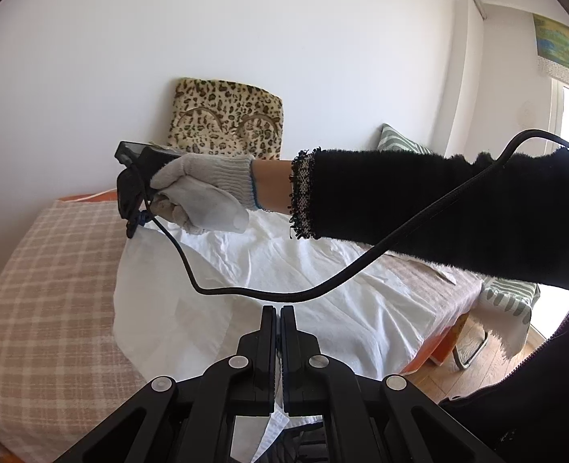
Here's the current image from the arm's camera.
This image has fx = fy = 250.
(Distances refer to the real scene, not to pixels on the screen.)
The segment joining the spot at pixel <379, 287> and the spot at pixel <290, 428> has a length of 289 mm.
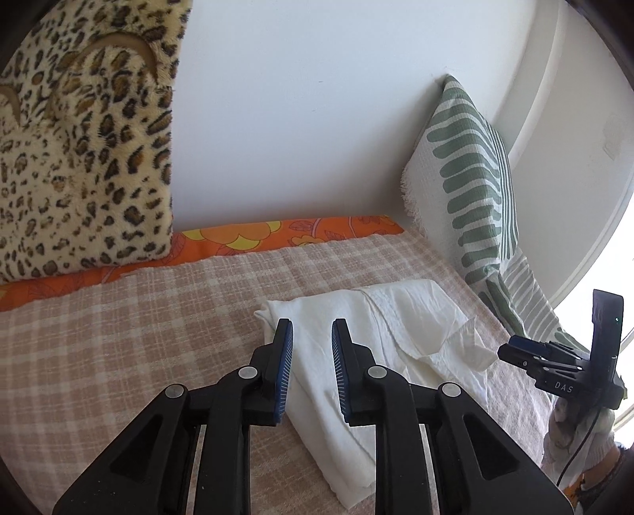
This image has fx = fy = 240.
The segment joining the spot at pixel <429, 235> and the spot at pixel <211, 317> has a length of 484 mm.
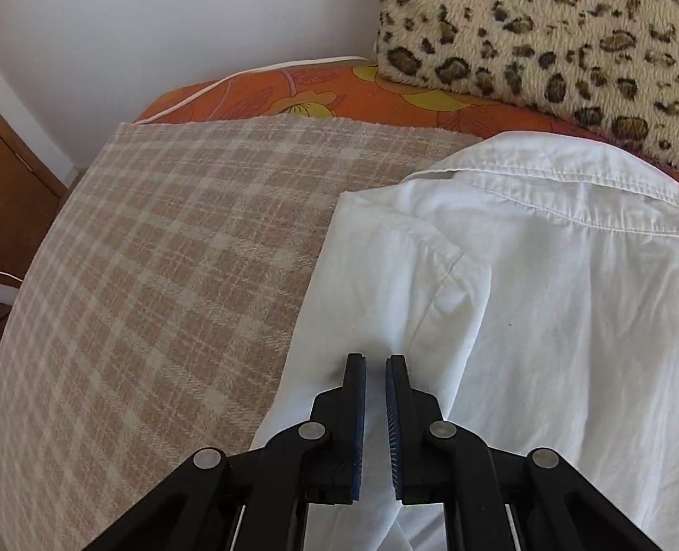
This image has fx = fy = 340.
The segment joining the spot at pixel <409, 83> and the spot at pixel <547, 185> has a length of 141 mm.
